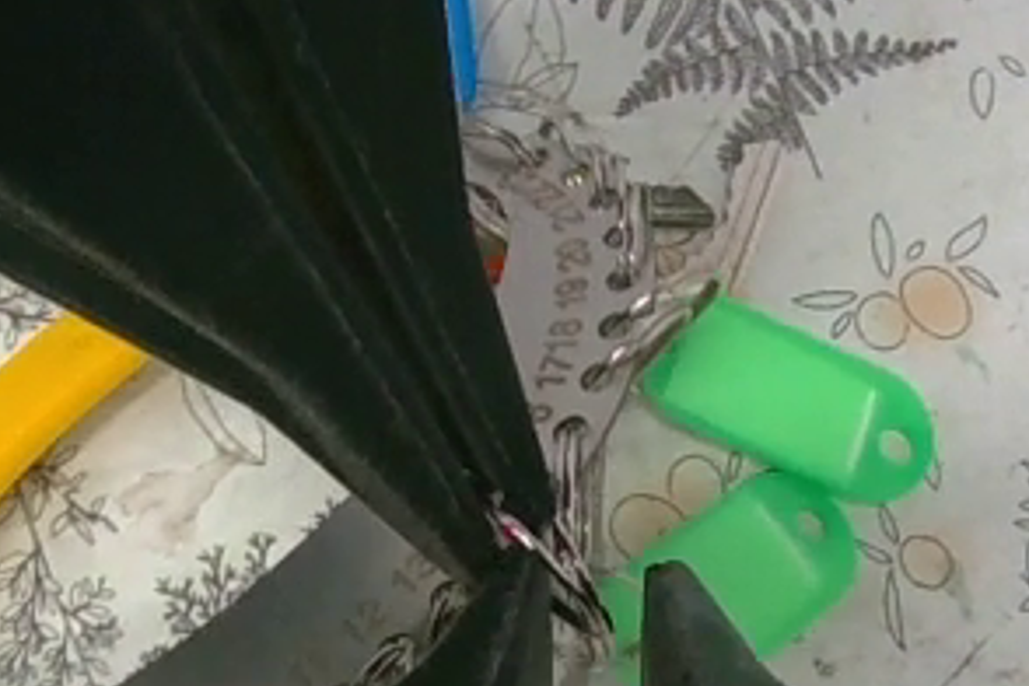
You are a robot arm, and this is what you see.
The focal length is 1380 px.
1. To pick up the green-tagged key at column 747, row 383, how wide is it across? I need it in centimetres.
The green-tagged key at column 747, row 383: about 2.1 centimetres.
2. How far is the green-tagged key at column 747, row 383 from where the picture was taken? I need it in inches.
Approximately 8.0 inches.
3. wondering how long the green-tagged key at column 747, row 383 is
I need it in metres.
My estimate is 0.042 metres.
